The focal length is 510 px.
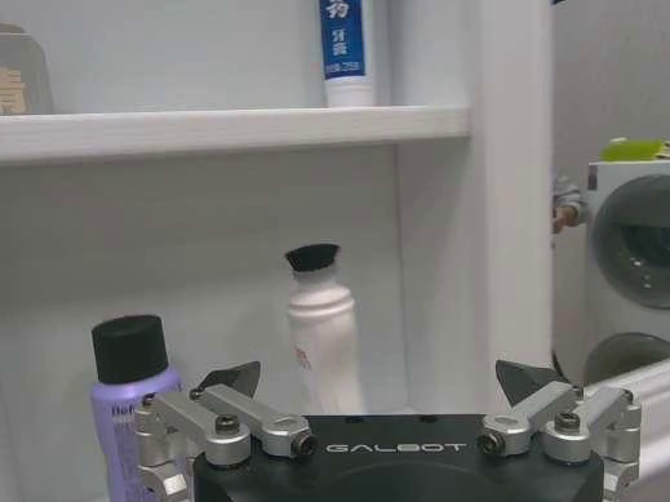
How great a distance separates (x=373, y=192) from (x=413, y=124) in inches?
4.15

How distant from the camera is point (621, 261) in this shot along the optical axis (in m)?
1.642

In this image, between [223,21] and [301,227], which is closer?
[223,21]

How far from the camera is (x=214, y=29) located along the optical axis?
314 mm

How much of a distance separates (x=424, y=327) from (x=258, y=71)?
208mm

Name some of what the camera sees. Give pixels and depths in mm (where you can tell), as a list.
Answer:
- purple bottle (132,436)
- white bottle (322,345): 289 mm

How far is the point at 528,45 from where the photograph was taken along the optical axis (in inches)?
10.74

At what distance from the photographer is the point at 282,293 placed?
0.359m

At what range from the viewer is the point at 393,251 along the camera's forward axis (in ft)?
1.267

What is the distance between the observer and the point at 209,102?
0.319 meters

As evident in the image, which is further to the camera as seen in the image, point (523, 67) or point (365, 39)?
point (365, 39)

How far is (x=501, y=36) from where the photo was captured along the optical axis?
267 millimetres

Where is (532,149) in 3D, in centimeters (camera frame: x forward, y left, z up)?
(28.3, -11.1, 5.7)

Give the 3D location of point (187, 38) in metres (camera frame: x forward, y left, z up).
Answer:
(0.309, 0.088, 0.128)

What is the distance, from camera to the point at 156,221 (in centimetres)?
32.2

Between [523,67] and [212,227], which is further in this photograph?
[212,227]

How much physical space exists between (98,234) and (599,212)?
1.745 m

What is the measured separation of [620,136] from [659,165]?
524mm
